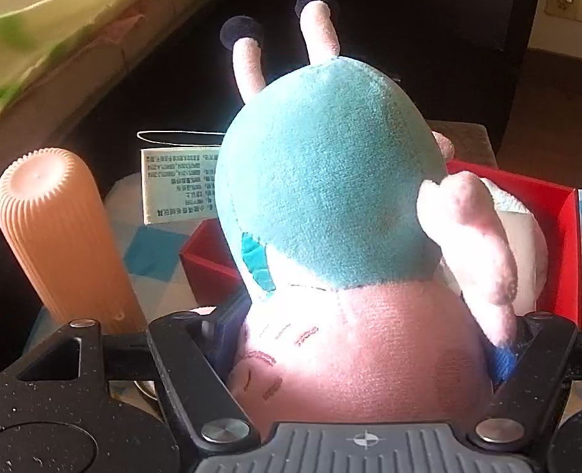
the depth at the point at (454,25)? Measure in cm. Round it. 70 centimeters
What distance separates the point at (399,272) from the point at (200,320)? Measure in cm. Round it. 5 centimeters
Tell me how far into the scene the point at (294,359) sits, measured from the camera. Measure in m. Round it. 0.10 meters
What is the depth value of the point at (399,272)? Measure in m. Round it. 0.10 meters
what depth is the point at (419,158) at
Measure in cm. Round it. 11 centimeters
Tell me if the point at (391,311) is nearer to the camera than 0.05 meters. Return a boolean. false
